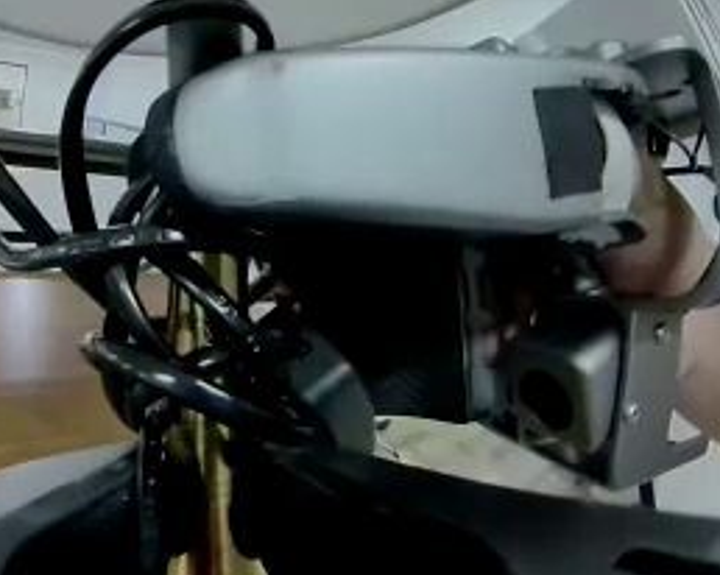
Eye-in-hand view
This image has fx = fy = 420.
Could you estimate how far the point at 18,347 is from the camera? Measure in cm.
46.6
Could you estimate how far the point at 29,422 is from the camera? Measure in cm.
36.5
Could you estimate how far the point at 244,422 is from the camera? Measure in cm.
9.3
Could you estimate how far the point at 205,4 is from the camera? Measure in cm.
8.1
